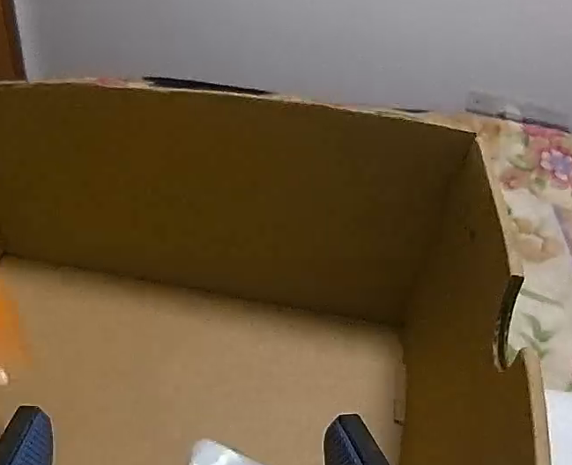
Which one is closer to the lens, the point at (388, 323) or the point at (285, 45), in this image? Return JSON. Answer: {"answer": "point at (388, 323)"}
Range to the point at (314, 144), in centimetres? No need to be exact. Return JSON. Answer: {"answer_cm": 25}
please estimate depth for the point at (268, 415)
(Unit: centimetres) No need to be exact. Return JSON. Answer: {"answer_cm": 25}
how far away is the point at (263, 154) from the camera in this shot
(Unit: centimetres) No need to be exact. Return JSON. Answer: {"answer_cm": 26}
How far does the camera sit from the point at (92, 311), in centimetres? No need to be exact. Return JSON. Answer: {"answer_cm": 29}
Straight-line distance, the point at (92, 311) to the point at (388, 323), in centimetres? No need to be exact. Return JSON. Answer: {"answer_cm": 17}
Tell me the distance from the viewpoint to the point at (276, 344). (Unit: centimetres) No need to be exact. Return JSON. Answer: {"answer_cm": 29}
